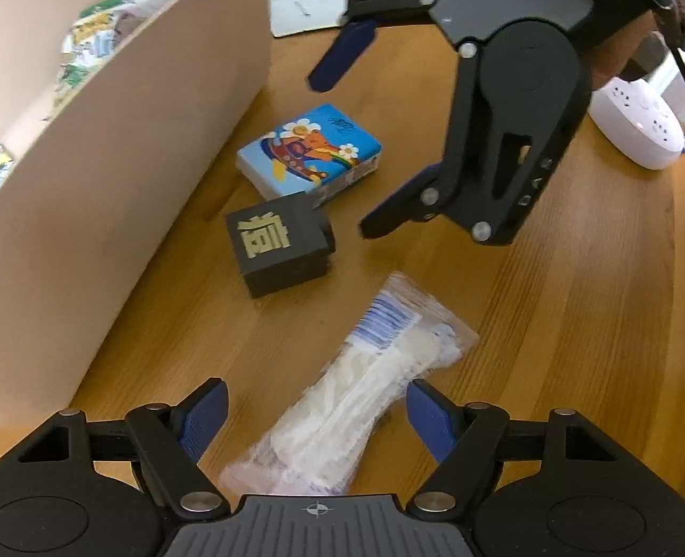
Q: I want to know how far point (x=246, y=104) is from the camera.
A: 22.3 cm
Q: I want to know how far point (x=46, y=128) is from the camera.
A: 8.2 cm
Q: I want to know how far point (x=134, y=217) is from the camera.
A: 15.5 cm
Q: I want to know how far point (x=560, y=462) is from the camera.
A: 6.7 cm
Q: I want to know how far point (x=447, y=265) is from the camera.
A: 21.0 cm
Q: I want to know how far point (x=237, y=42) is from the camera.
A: 17.2 cm
